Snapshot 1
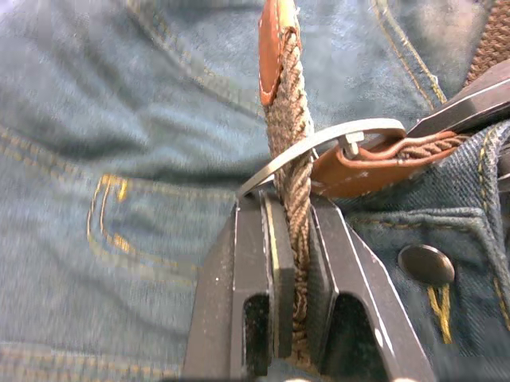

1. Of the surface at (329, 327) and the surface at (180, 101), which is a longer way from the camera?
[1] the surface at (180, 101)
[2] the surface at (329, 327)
1
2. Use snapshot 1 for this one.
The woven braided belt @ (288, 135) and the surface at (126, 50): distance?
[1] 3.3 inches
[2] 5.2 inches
2
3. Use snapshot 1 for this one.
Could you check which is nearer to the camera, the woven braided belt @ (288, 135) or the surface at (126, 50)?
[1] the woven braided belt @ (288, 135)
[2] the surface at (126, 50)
1
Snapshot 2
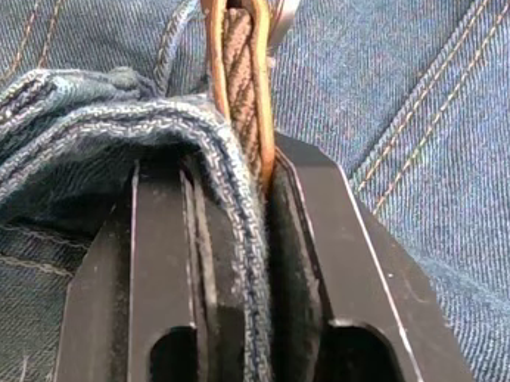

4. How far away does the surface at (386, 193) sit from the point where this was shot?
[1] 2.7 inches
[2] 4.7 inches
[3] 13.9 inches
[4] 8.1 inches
2
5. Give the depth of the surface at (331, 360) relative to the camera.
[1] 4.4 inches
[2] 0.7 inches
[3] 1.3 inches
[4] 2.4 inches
4
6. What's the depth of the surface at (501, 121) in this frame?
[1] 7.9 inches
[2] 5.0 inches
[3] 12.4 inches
2
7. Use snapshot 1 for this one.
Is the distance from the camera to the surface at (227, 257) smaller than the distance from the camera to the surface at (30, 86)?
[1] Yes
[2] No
1
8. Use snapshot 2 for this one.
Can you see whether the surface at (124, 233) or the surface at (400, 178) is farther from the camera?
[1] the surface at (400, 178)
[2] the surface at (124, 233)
1
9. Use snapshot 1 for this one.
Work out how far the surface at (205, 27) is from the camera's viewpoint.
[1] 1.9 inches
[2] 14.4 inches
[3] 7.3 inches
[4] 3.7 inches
3
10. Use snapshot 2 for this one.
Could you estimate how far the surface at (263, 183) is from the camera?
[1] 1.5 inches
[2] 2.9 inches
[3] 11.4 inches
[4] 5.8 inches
2
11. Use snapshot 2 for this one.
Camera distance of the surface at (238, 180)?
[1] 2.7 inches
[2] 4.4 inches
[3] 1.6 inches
1
